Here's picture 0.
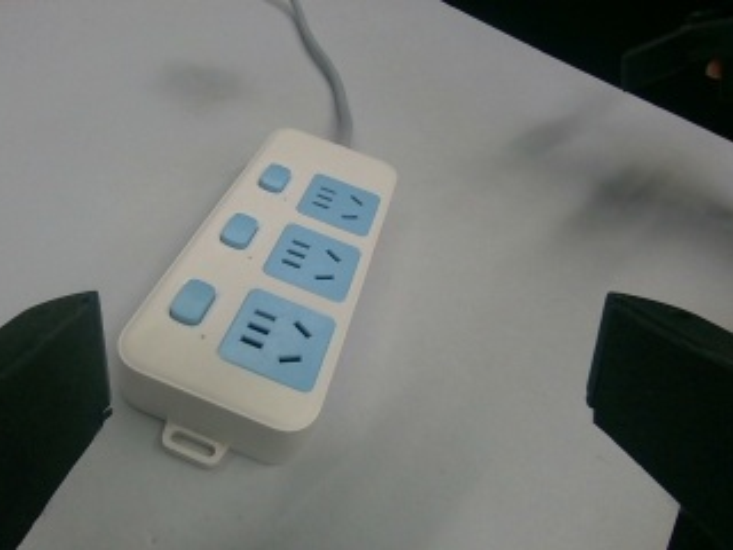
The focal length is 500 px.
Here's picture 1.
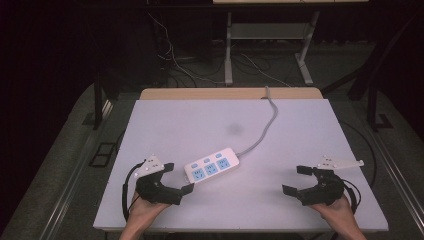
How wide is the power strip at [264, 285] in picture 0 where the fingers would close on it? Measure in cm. 7.0
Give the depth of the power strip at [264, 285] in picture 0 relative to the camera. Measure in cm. 18.7
